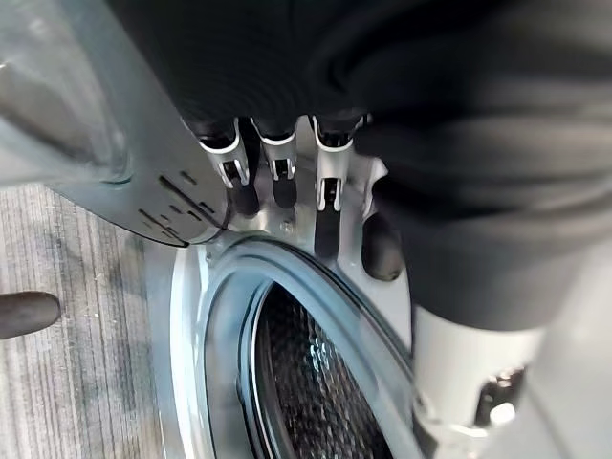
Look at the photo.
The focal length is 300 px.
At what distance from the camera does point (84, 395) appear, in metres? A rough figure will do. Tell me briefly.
The camera is separated from point (84, 395) by 0.51 metres.
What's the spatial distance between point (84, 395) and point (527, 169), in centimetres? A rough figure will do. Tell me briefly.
In the real scene, point (84, 395) and point (527, 169) are separated by 69 centimetres, point to point.
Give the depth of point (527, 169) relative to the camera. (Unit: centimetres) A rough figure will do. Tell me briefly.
In camera coordinates, point (527, 169) has a depth of 5 centimetres.
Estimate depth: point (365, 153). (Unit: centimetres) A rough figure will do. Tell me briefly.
The camera sees point (365, 153) at a depth of 7 centimetres.
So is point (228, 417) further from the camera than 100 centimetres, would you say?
No
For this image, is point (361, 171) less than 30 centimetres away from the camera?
Yes
